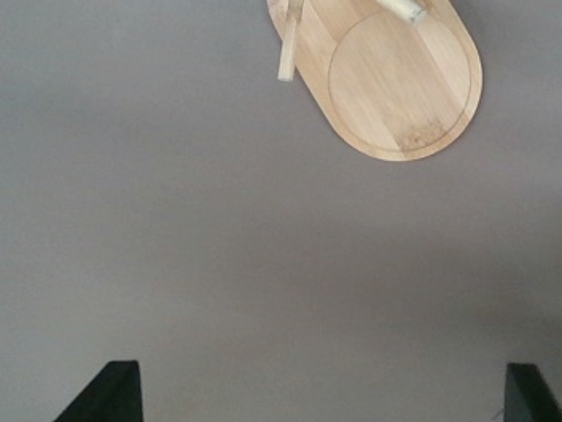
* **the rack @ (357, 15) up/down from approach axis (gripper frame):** up: 15.4 cm
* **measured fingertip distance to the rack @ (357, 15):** 39.1 cm
